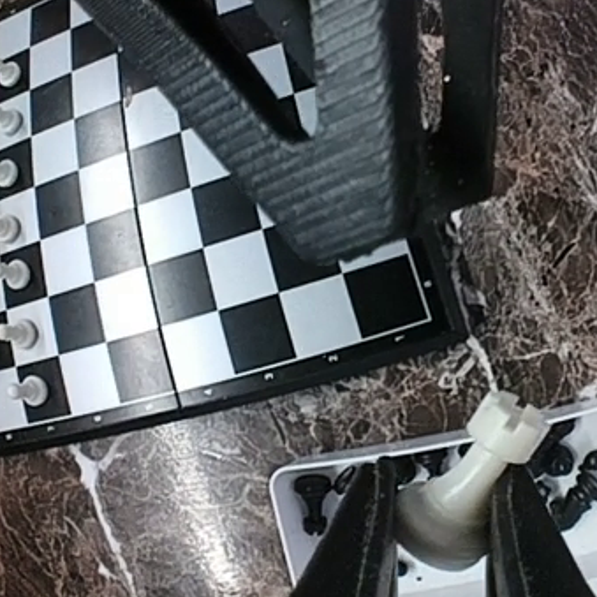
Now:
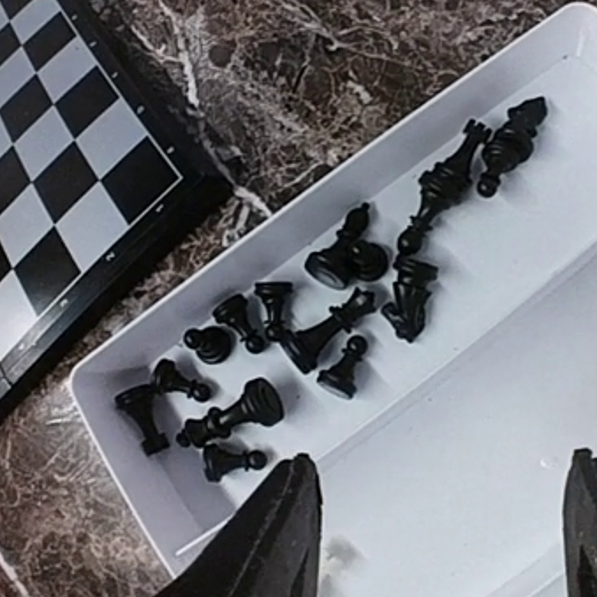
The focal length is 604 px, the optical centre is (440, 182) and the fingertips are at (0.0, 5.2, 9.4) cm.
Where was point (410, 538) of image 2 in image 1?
out of view
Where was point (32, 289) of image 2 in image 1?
[235, 341]
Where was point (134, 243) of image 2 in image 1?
[361, 357]
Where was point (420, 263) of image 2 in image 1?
[595, 481]
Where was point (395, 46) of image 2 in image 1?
out of view
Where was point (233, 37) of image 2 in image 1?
[515, 168]
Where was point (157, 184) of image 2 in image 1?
[403, 312]
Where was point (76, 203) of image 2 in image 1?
[309, 283]
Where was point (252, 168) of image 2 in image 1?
[491, 324]
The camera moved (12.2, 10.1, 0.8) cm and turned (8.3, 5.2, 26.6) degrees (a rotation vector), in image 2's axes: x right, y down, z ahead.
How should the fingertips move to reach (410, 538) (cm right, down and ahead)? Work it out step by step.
Match in image 1: out of view, so can't triangulate
Depth by eye: about 19.7 cm
Right of the camera: about -1.1 cm
Down from the camera: about 13.1 cm
From the fingertips = (right, down, depth) - fingertips = (-1.1, 13.1, 19.7) - (0.0, 5.2, 9.4) = (-1.1, 7.9, 10.3) cm
Between the fingers? no
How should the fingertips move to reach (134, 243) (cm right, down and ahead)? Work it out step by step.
Match in image 1: (361, 357)
Lens distortion: too large to triangulate
Depth by eye: about 23.8 cm
Right of the camera: about -13.2 cm
Down from the camera: about 2.6 cm
From the fingertips = (right, down, depth) - fingertips = (-13.2, 2.6, 23.8) - (0.0, 5.2, 9.4) = (-13.2, -2.6, 14.4) cm
Between the fingers? no
